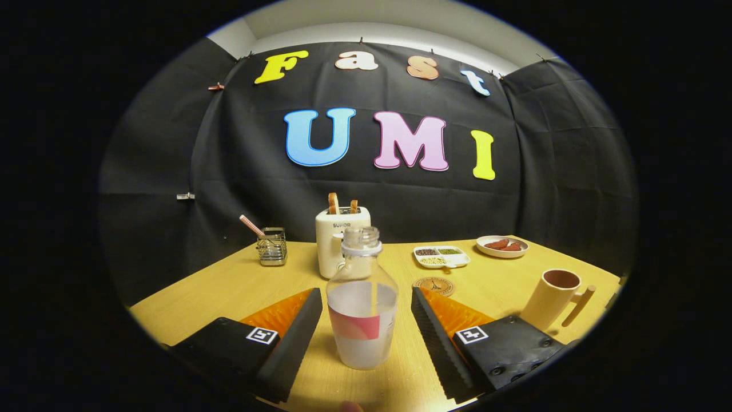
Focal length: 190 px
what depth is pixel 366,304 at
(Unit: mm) Looking through the camera, pixel 366,304 is about 125 millimetres away.
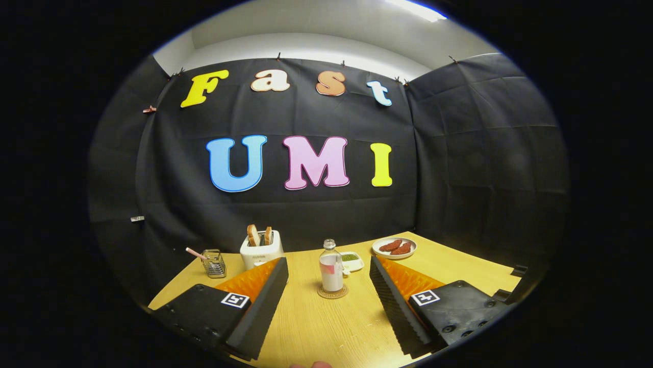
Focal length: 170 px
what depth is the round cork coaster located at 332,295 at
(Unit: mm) Looking through the camera, the round cork coaster located at 332,295 is about 387 millimetres away.
